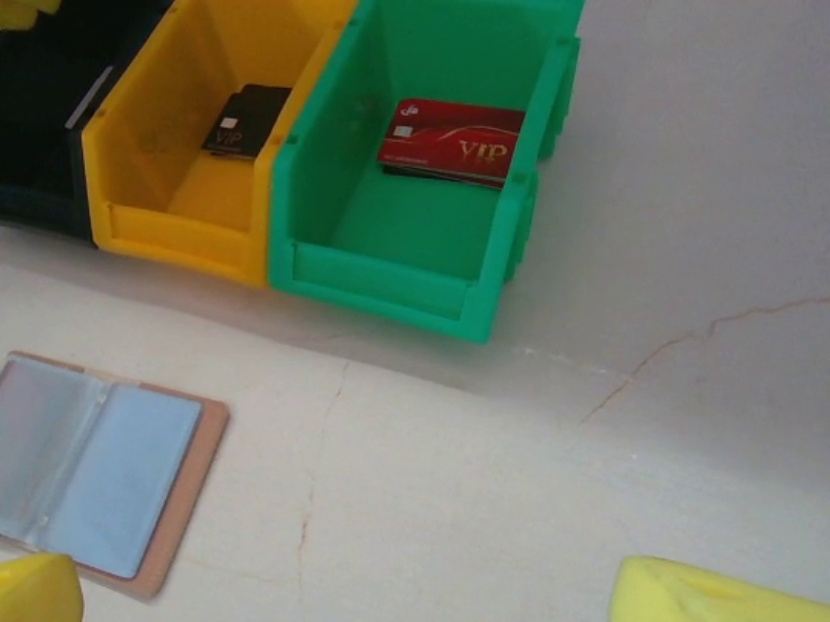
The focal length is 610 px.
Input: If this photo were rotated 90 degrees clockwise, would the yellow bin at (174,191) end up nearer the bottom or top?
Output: top
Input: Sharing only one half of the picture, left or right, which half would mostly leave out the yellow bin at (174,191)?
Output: right
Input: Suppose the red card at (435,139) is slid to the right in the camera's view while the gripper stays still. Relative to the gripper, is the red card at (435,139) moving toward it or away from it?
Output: away from it
